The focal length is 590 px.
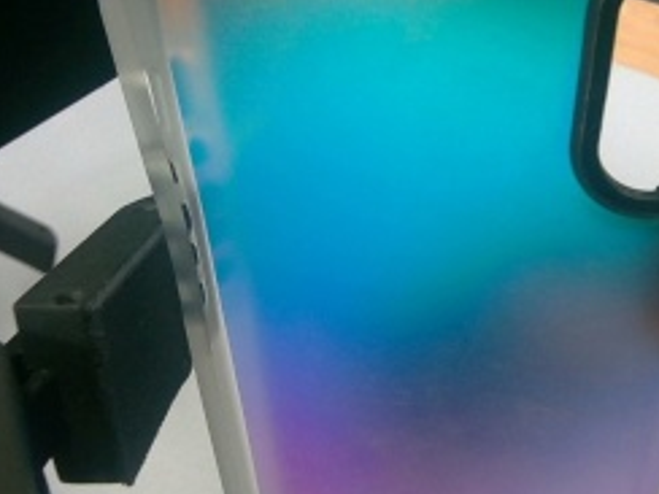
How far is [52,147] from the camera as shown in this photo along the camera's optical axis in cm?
49.9

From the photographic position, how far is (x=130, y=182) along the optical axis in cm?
44.3

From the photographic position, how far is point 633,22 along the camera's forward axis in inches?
16.89

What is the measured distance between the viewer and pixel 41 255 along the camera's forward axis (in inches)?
11.73

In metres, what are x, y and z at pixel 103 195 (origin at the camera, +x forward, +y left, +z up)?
(0.441, 0.162, 0.038)

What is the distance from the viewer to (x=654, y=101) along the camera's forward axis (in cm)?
34.7

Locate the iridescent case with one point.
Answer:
(446, 263)

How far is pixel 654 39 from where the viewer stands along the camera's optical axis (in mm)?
411

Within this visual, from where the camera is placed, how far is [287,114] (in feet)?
0.227

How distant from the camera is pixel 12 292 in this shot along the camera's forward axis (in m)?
0.404

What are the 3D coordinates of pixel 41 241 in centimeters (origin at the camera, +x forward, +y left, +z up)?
(29.4, 13.7, 0.3)

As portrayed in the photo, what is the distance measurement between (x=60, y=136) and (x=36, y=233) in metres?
0.244
